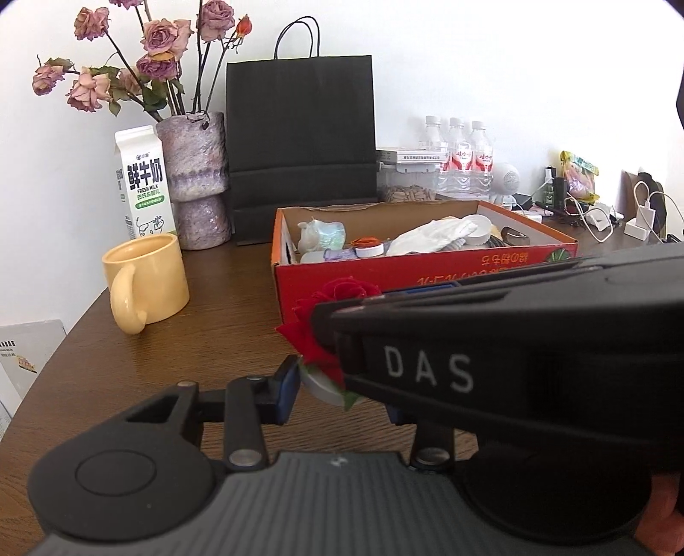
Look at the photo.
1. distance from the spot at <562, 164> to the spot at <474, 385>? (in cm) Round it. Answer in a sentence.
The direct distance between the spot at <562, 164> and the spot at <474, 385> works out to 99 cm.
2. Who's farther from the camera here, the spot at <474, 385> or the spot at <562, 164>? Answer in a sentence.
Checking the spot at <474, 385> against the spot at <562, 164>, the farther from the camera turns out to be the spot at <562, 164>.
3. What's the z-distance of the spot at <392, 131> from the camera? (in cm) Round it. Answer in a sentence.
The spot at <392, 131> has a depth from the camera of 62 cm.
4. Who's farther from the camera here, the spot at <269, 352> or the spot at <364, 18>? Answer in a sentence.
In this photo, of the spot at <269, 352> and the spot at <364, 18>, the more distant one is the spot at <364, 18>.
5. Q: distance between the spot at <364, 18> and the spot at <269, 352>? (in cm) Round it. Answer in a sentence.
From the spot at <364, 18> to the spot at <269, 352> it is 68 cm.
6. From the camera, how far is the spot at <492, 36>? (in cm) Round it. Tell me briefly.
The depth at the spot at <492, 36> is 56 cm.
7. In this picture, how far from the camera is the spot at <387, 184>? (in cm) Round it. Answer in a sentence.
In this image, the depth of the spot at <387, 184> is roughly 56 cm.
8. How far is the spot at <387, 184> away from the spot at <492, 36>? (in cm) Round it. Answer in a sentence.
The segment joining the spot at <387, 184> and the spot at <492, 36> has a length of 54 cm.
